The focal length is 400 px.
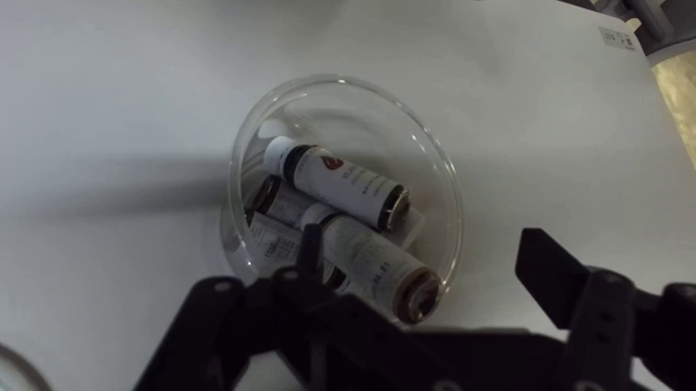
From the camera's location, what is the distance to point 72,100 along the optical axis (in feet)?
0.65

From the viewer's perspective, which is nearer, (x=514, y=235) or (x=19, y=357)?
(x=19, y=357)

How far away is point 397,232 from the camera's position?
197 mm

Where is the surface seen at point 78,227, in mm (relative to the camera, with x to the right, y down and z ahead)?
(-124, 14, 183)

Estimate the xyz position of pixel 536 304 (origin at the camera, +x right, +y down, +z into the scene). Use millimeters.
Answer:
(150, 87, 321)

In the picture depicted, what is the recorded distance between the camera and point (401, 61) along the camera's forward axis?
1.082 ft

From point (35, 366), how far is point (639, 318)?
21.6 cm

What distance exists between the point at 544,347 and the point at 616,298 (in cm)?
2.8

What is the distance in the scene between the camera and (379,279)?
167mm

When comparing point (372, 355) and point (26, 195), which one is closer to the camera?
point (372, 355)

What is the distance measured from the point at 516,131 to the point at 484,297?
172 mm

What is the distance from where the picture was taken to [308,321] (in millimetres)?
98

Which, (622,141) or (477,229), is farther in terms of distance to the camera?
(622,141)

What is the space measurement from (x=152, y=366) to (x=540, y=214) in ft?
1.15

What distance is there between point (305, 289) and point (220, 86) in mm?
173

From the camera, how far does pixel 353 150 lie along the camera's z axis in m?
0.28

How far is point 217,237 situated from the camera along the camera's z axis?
0.21 metres

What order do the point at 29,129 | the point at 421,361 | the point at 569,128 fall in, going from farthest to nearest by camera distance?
the point at 569,128
the point at 29,129
the point at 421,361

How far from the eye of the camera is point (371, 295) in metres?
0.17

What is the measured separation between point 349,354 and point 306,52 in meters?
0.24

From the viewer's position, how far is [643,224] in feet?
1.46

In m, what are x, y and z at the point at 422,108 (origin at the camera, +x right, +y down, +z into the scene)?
(0.059, -0.073, 0.325)

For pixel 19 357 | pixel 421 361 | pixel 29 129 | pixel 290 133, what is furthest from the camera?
pixel 290 133
